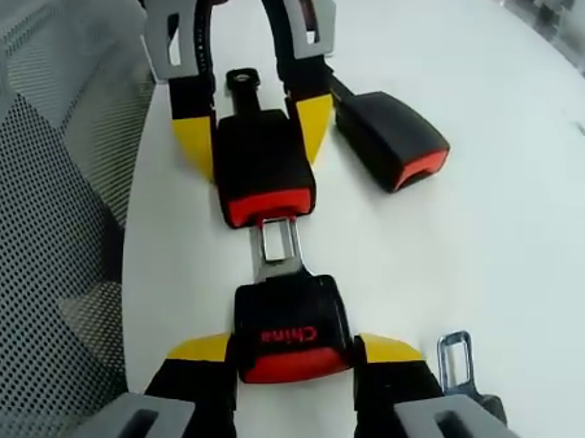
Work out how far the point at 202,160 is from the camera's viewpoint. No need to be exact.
15 cm or so.
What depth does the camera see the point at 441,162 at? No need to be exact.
Its depth is about 17 cm.
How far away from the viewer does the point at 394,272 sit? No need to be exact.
Approximately 15 cm.
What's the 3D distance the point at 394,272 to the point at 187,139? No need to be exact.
14 cm or so.
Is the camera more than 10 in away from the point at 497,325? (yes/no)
no
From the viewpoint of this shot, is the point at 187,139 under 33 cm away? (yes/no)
yes
